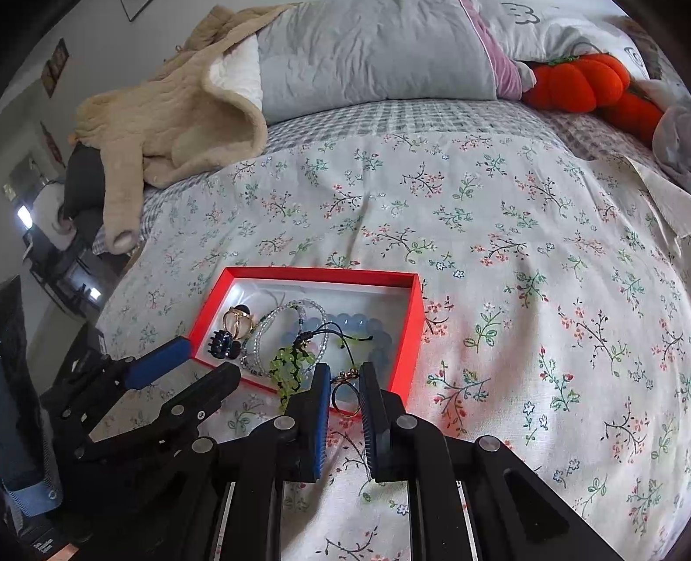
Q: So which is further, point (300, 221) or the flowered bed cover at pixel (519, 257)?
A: point (300, 221)
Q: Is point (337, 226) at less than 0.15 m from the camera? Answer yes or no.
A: No
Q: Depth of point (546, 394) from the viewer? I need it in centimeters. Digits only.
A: 13.5
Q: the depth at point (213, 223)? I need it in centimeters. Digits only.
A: 45.8
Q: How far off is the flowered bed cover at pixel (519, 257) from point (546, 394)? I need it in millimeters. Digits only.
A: 127
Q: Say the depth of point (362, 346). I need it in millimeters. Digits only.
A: 166
